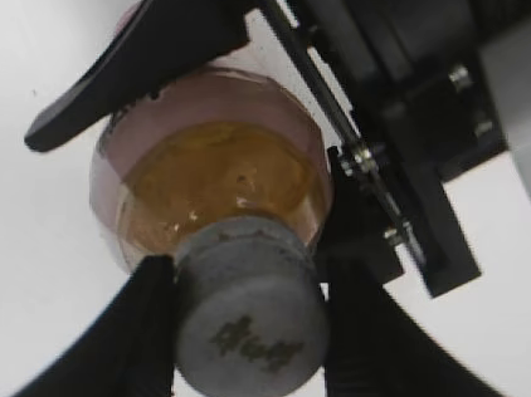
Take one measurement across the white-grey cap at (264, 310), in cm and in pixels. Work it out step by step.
Physical size ≈ 2.4 cm
Edges: (181, 310), (325, 310)
Apparent size = 325 - 181 = 144 px
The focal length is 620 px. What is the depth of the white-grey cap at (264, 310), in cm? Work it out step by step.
Distance = focal length · physical size / apparent size = 620 · 2.4 / 144 = 10.3 cm
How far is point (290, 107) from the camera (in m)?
0.150
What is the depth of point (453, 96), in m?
0.130
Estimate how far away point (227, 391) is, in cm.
10.6
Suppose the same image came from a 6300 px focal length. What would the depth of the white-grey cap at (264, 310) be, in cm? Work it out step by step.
Distance = focal length · physical size / apparent size = 6300 · 2.4 / 144 = 105.0 cm
